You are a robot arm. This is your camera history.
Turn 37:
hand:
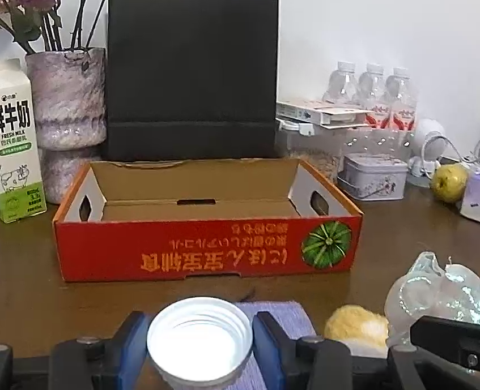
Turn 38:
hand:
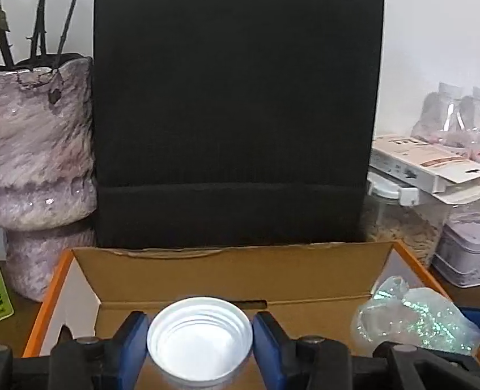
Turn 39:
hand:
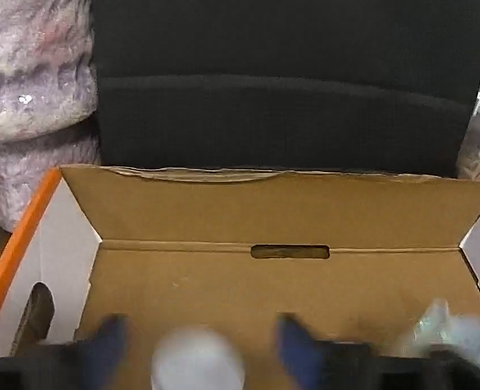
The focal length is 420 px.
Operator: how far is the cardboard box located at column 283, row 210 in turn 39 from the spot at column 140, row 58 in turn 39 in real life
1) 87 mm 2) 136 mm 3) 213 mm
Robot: 2
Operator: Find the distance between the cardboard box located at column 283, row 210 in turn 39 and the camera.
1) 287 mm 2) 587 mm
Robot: 1
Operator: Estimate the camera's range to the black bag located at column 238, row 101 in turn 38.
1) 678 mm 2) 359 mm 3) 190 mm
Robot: 2
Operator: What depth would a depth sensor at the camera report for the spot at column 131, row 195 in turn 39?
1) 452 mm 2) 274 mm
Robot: 2
